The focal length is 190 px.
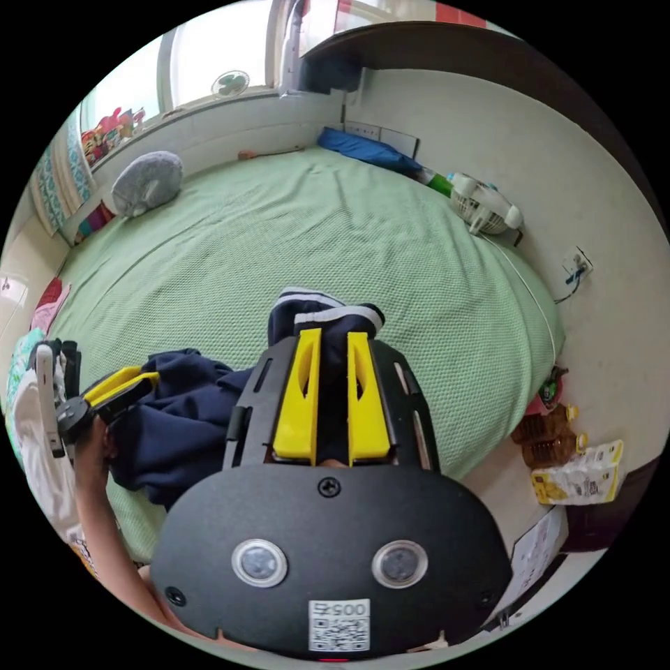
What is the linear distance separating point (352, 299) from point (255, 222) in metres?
0.327

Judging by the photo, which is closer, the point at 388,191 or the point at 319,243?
the point at 319,243

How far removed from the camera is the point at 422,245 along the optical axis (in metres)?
0.406

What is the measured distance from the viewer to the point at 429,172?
0.691m

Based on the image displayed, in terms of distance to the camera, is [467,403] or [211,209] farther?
[211,209]

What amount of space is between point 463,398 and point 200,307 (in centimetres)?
46.1

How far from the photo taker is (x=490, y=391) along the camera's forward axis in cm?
26.5

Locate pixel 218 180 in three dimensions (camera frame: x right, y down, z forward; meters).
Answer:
(-0.540, -0.711, 0.607)

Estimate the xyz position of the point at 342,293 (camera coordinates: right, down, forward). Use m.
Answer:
(0.007, -0.074, 0.315)

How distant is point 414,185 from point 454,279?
551mm

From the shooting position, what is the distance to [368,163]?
71.2 centimetres

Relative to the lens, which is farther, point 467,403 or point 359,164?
point 359,164

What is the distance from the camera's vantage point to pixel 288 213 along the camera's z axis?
0.424 meters

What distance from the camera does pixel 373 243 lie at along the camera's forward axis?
391 mm

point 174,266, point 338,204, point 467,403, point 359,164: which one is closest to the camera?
point 467,403

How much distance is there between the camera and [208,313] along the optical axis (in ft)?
0.935

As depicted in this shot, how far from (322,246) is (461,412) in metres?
0.389

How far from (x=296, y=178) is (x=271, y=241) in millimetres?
418

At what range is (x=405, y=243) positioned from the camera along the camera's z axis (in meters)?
0.403

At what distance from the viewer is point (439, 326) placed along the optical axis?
1.016 ft

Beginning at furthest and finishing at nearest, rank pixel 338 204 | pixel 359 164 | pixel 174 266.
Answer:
1. pixel 359 164
2. pixel 338 204
3. pixel 174 266

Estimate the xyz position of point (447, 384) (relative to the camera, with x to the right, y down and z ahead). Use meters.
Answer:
(0.169, 0.070, 0.267)

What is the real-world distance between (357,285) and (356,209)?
0.959ft
